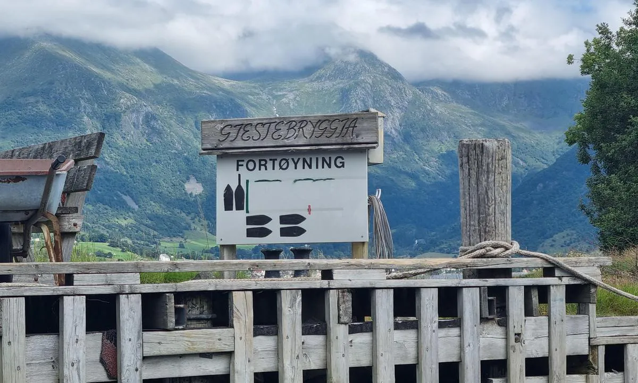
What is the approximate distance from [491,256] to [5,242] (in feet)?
13.6

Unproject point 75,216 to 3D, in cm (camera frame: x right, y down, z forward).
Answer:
(-223, 23, 729)

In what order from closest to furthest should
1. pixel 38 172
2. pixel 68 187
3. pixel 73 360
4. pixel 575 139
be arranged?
pixel 73 360 < pixel 38 172 < pixel 68 187 < pixel 575 139

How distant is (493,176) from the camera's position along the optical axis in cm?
679

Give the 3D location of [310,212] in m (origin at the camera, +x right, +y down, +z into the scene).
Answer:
(-0.09, 0.23, 8.56)

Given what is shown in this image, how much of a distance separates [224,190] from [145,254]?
591 centimetres

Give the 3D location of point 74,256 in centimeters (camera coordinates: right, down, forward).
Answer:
(-295, 78, 963)

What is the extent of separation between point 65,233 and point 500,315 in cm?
395

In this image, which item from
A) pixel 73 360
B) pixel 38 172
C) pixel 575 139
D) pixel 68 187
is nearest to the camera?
pixel 73 360

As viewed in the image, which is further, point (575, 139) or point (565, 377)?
point (575, 139)

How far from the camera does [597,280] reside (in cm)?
668

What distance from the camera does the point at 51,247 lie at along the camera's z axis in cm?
672

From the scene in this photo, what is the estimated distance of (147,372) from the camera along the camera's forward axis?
557 centimetres

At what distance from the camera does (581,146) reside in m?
27.0

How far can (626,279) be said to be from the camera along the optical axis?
1120 centimetres

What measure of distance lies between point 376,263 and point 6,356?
105 inches

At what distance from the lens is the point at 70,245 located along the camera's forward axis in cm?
740

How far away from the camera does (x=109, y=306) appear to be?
233 inches

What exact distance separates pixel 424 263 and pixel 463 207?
85 centimetres

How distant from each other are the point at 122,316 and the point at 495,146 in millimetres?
3400

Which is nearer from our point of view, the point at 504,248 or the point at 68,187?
the point at 504,248

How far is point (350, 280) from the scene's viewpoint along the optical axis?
19.7 ft

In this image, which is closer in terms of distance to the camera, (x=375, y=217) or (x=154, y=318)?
(x=154, y=318)
